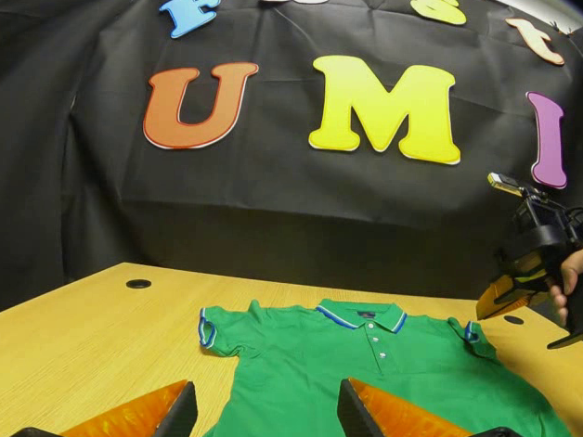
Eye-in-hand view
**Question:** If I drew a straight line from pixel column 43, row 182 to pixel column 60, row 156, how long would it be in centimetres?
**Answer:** Roughly 10.1 centimeters

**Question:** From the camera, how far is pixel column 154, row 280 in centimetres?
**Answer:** Roughly 57.0 centimeters

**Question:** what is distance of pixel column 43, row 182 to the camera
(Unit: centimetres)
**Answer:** Roughly 60.6 centimeters

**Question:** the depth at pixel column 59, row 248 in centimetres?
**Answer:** Roughly 64.8 centimeters

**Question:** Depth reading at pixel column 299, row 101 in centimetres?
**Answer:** Roughly 65.0 centimeters

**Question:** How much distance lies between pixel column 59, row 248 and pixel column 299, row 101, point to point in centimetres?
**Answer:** Roughly 76.8 centimeters

